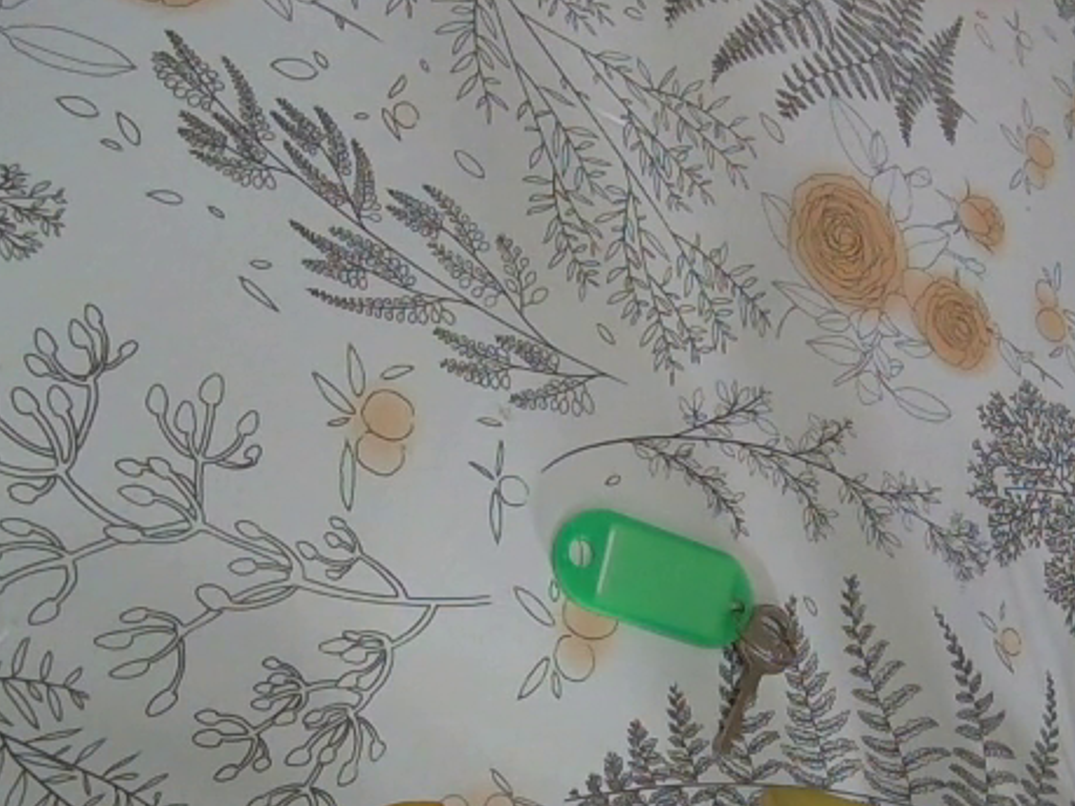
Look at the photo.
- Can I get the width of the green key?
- about 0.8 inches
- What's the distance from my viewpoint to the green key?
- about 7.7 inches
